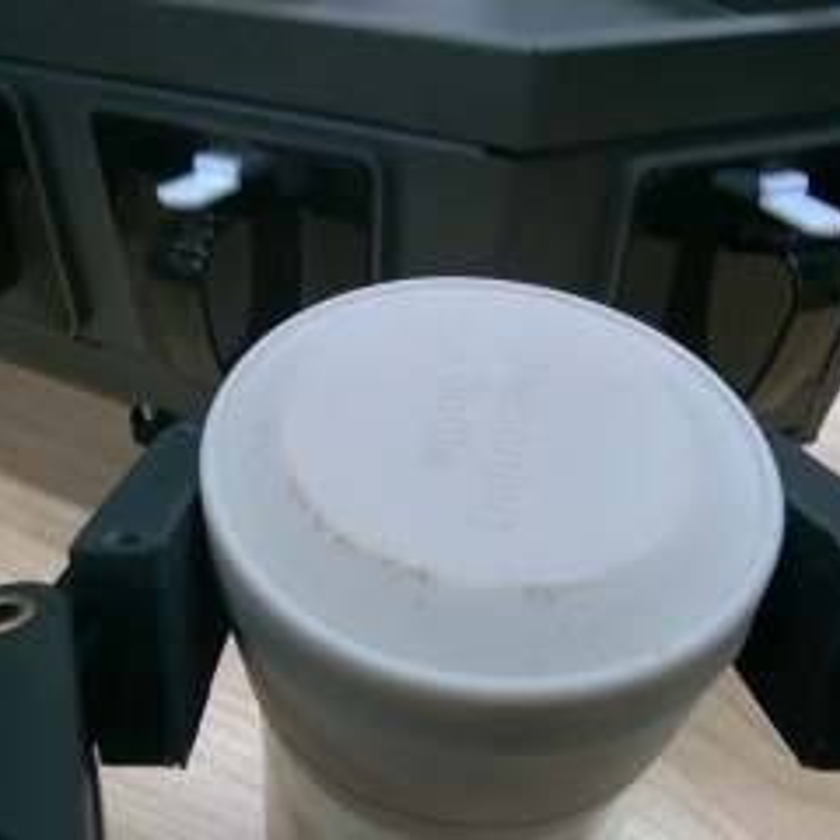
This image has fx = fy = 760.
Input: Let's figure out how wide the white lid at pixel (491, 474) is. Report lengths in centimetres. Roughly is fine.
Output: 6 cm
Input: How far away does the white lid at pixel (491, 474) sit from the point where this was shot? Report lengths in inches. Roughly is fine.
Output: 3 in
